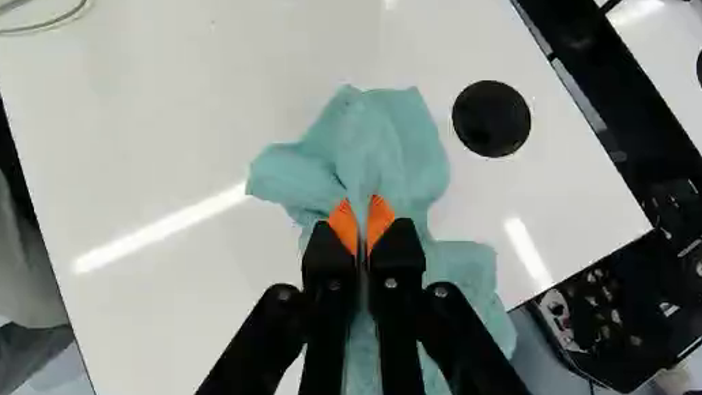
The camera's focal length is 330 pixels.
[request] If the black disc were pushed directly away from the centre of the photo, which way would it move in the image, left or right?
[reply] right
[request] If you stood in front of the camera looking at it, would the black disc be on your left?
[reply] yes
